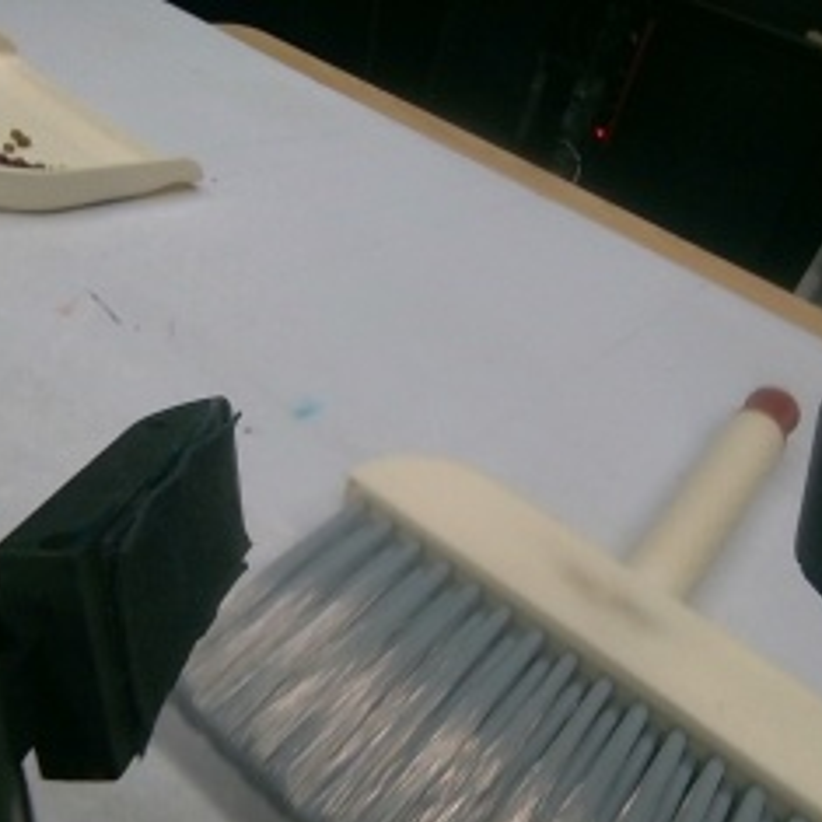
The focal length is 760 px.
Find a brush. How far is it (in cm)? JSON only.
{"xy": [459, 680], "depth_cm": 17.3}
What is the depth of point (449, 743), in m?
0.161
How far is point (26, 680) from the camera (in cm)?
6.6
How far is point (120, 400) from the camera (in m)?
0.238
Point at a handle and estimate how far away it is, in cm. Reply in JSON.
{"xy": [669, 561], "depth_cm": 21.6}
